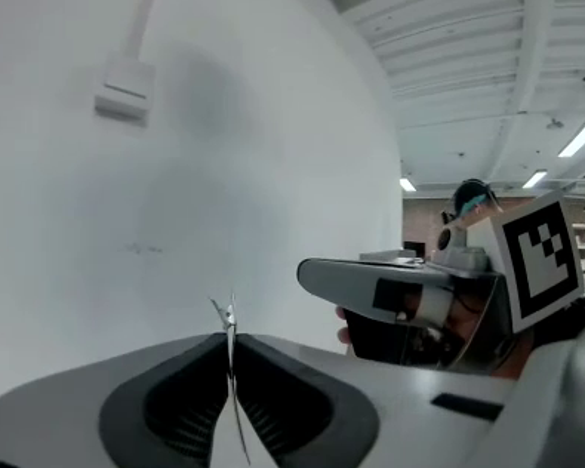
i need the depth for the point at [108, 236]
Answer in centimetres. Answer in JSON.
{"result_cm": 26.2}
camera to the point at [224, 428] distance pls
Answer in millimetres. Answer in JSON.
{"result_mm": 329}
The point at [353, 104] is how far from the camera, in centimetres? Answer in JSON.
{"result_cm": 98.6}
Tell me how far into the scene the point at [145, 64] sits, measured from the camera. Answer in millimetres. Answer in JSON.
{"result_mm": 275}
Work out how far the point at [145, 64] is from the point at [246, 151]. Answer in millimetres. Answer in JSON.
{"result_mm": 273}
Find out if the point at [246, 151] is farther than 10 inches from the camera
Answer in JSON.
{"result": true}
